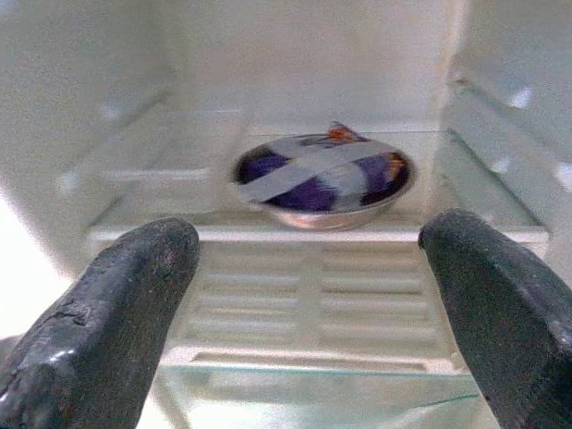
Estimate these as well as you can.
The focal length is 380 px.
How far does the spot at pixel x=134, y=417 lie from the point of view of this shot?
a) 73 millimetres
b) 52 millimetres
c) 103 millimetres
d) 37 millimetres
a
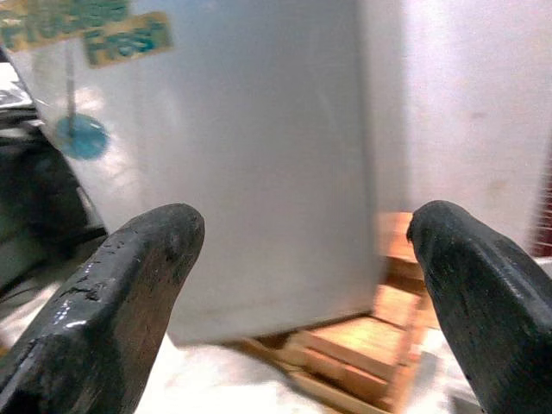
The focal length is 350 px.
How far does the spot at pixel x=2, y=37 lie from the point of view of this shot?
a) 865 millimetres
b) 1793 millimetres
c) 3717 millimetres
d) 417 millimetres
d
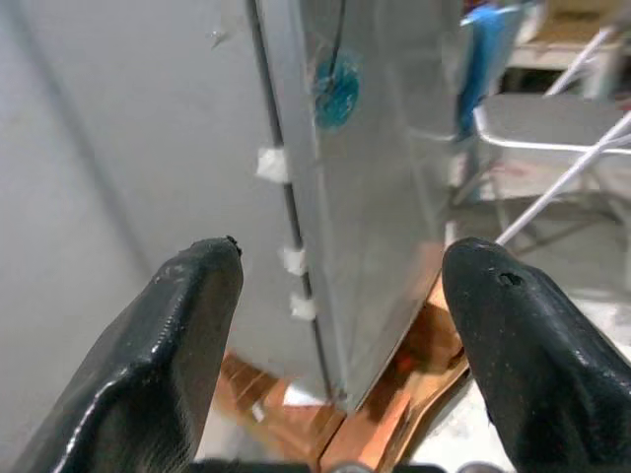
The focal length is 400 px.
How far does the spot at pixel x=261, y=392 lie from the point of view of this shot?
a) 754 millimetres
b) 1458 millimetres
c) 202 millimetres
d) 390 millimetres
a
